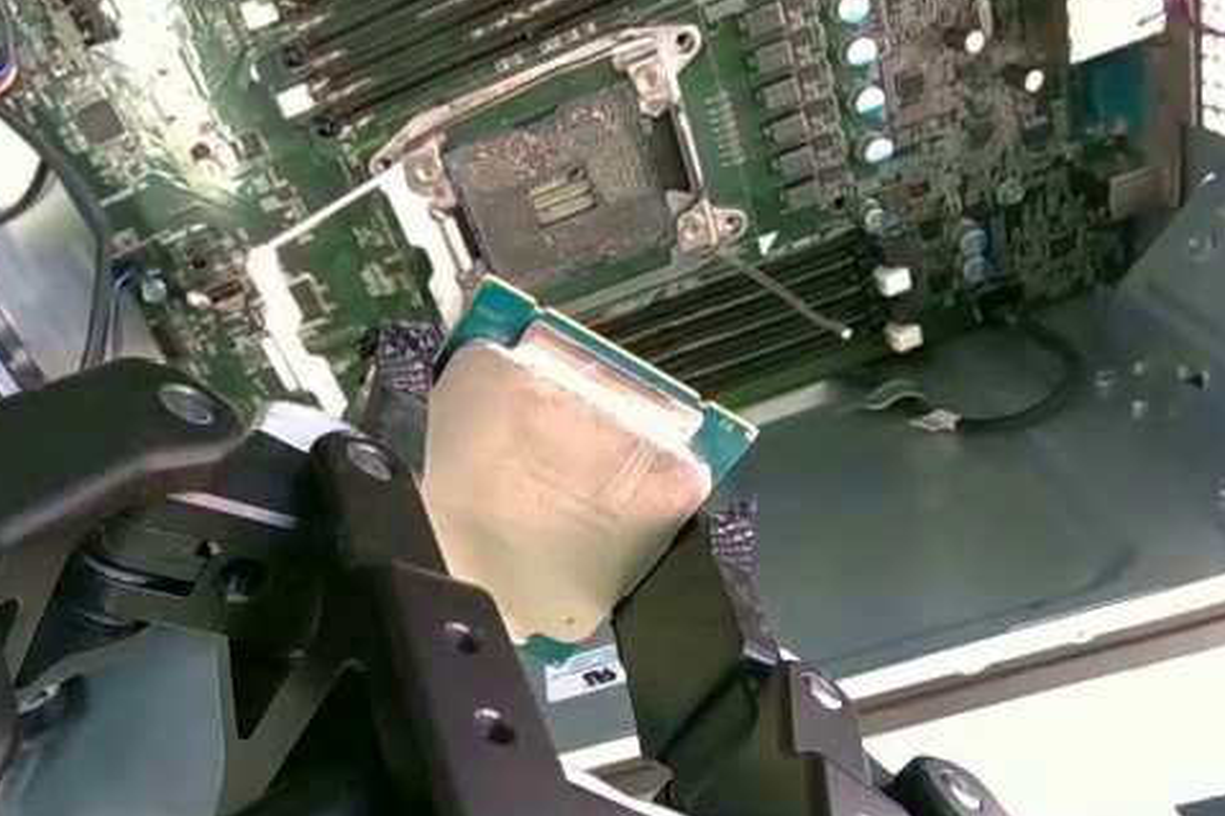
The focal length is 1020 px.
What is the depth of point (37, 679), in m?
0.09
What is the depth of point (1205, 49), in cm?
25.1
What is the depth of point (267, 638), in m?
0.11
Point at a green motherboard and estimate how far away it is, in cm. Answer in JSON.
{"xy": [681, 139], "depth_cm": 30.0}
